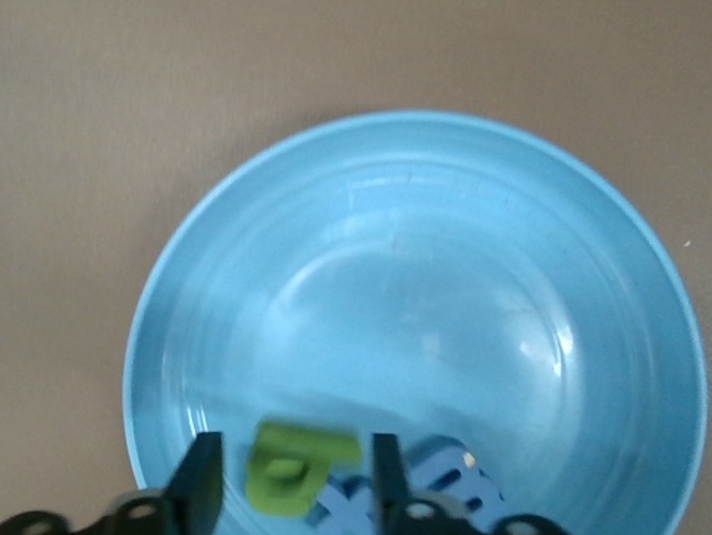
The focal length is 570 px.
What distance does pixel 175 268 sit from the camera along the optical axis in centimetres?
19.9

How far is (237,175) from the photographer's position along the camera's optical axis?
0.191 m

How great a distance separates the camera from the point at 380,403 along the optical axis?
22.0cm

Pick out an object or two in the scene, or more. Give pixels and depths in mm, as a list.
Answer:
- blue plate (444,205): 211 mm

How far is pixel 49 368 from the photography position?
22.3 centimetres

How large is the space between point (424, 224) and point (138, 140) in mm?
115

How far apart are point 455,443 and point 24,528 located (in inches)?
6.01

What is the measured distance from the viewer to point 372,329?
21.8 centimetres

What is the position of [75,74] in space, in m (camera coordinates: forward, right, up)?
(0.215, -0.109, 0.075)

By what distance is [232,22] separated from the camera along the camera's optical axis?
0.700 feet

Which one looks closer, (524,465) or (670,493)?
(670,493)

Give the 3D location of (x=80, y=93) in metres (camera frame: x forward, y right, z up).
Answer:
(0.215, -0.107, 0.068)

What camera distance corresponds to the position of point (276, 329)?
0.713ft

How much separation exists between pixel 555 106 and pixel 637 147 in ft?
0.113

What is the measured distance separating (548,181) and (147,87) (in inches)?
6.00

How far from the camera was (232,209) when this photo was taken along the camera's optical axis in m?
0.199
